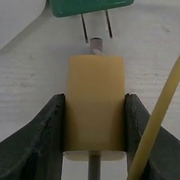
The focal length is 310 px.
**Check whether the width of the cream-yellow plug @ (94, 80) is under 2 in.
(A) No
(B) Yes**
B

